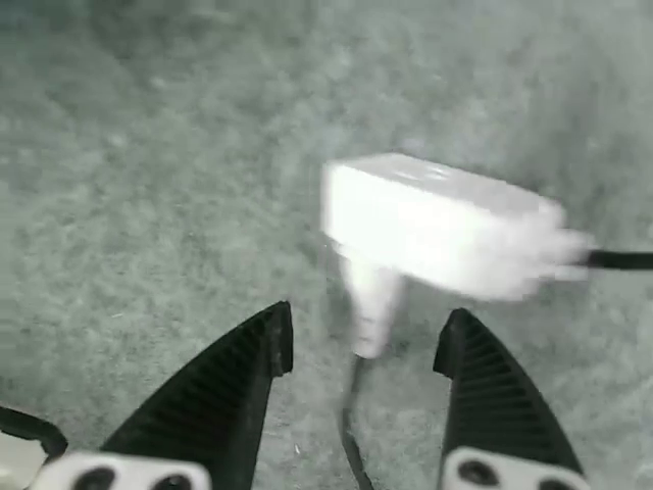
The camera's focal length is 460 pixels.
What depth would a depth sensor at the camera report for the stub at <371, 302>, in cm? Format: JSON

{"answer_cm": 15.3}

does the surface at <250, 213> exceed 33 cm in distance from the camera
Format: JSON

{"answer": false}

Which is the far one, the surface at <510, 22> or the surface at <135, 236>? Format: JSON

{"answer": "surface at <135, 236>"}

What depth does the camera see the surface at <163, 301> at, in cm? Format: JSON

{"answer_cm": 15.5}

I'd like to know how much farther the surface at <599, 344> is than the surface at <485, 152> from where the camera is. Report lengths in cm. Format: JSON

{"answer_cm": 2.9}

